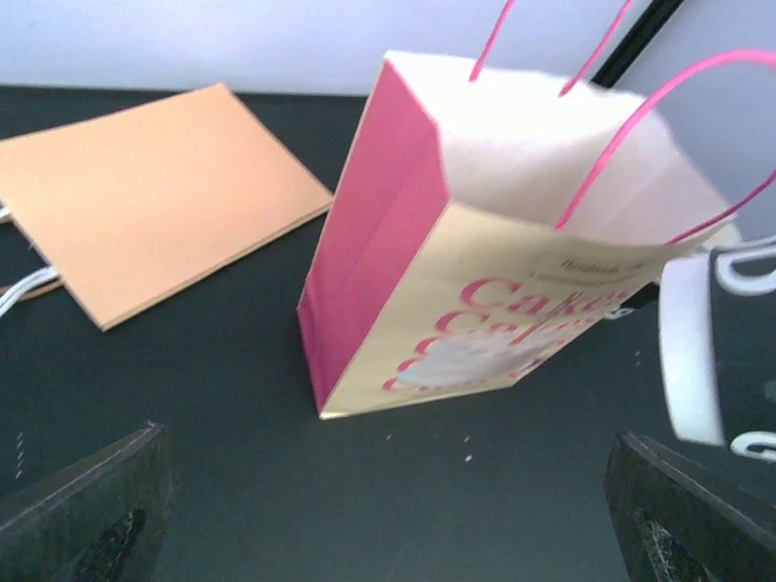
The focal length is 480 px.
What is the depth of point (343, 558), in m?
0.368
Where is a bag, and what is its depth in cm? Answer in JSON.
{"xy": [464, 261], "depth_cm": 24.0}
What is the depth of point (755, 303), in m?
0.125
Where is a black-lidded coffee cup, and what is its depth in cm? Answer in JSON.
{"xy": [718, 296], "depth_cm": 13.2}
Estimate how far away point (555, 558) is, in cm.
42.4
